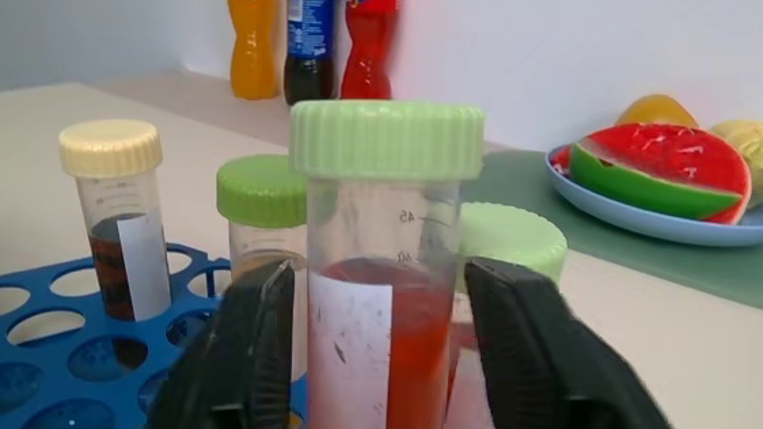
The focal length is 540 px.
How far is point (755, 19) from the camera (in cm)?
48.5
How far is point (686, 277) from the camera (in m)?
0.375
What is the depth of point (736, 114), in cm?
51.8
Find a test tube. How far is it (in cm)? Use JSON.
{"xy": [112, 155], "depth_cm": 18.7}
